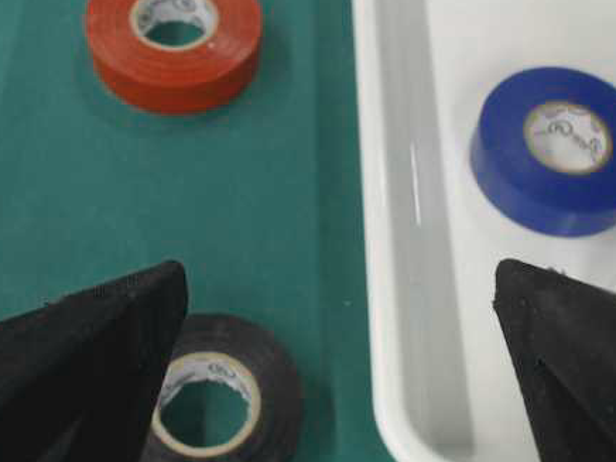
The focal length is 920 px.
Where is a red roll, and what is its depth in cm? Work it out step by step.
Location: (197, 77)
Edges: (86, 36), (260, 36)
Size in pixels = 260 - 86 = 174 px
Physical size: about 6.9 cm
Depth = focal length * physical size / size in pixels = 920 * 6.9 / 174 = 36.5 cm
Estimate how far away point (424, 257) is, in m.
0.354
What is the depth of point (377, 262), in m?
0.306
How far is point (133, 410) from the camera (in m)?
0.132
